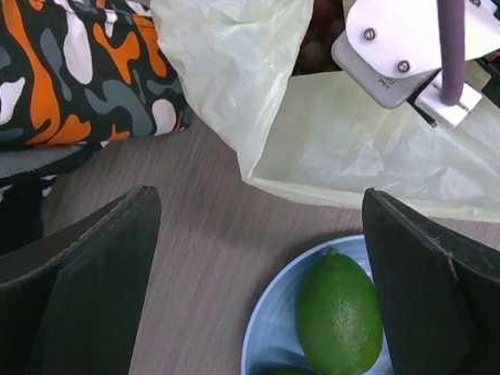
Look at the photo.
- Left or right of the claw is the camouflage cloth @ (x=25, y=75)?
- Left, I think.
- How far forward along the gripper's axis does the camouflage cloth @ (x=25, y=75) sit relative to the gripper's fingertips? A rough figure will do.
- Approximately 7 centimetres.
